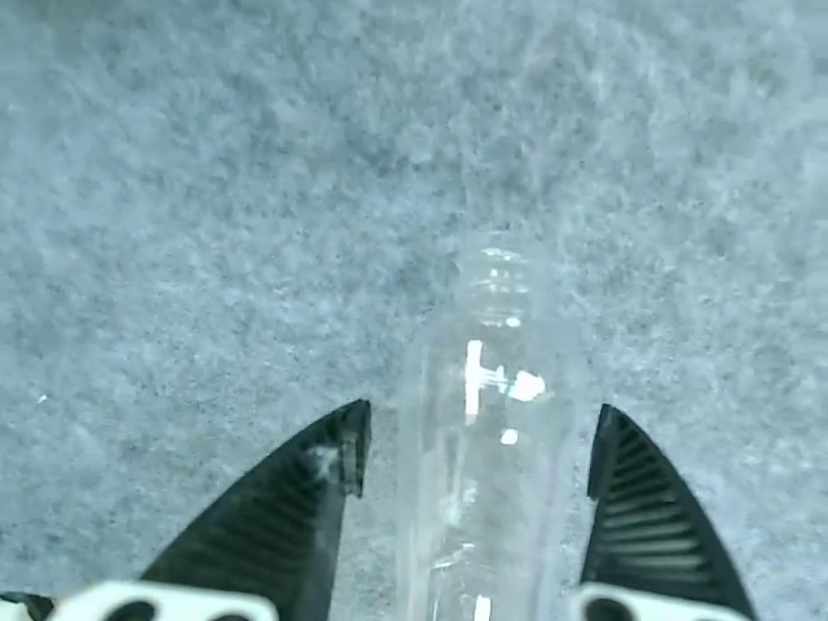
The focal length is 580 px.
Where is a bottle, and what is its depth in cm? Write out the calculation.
Pixel: (493, 397)
Opposite edges: (398, 424), (574, 433)
Apparent span = √((574 - 398)² + (433 - 424)²) = 176 px
Actual span ≈ 4.7 cm
Depth = focal length × actual span / apparent span = 580 × 4.7 / 176 = 15.5 cm
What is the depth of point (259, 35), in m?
0.12
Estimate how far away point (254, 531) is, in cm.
8.8
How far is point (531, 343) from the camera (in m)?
0.15
